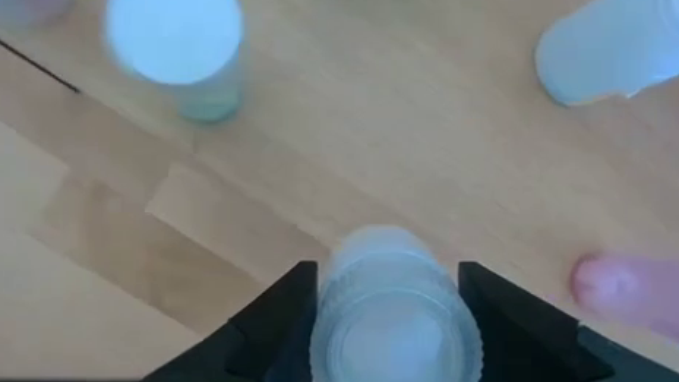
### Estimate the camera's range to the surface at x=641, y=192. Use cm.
18.2

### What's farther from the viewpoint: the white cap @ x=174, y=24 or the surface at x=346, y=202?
surface at x=346, y=202

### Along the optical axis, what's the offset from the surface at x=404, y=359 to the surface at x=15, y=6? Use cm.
5.9

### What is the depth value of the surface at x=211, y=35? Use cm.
9.8

